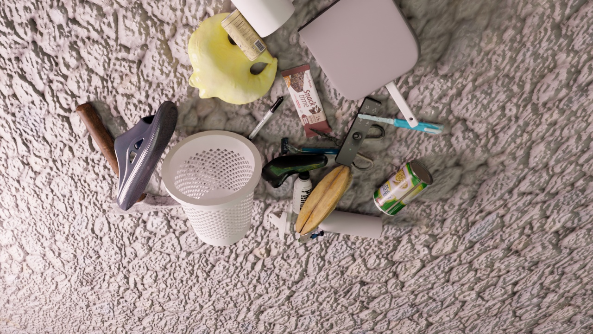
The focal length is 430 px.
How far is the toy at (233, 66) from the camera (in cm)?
76.6
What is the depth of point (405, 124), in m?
0.827
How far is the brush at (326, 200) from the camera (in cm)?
94.8
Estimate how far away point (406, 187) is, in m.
0.890
